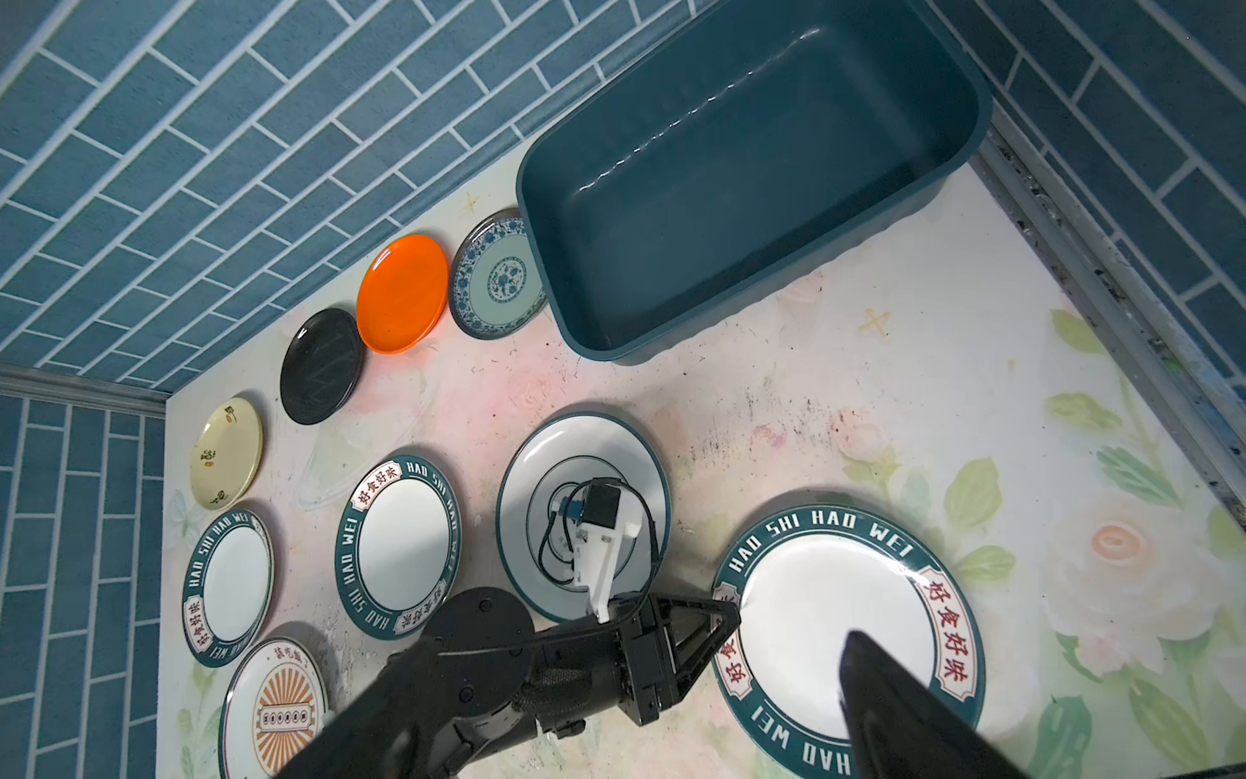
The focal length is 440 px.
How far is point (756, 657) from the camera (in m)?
0.347
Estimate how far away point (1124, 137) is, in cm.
31.3
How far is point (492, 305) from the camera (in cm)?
51.3
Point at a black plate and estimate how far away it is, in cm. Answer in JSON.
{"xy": [322, 366], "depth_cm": 59.6}
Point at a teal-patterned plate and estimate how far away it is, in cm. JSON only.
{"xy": [495, 280], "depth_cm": 51.9}
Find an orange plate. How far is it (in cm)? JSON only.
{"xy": [400, 304], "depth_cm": 56.7}
